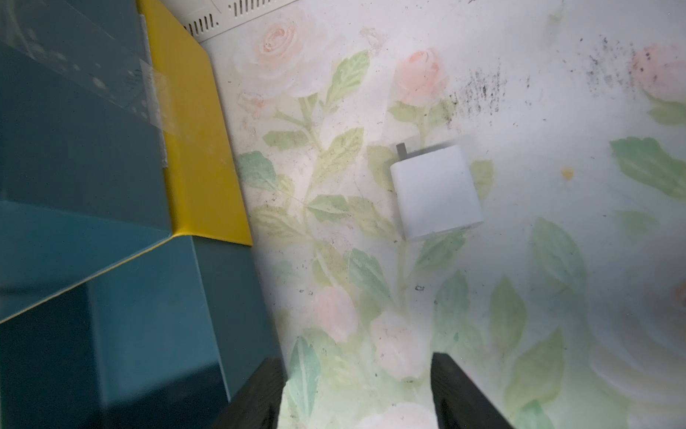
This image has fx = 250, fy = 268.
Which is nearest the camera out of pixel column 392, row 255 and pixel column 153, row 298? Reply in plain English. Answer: Closer: pixel column 392, row 255
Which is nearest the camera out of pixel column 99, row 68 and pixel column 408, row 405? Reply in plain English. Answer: Closer: pixel column 99, row 68
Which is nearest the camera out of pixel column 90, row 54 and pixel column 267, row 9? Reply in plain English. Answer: Closer: pixel column 90, row 54
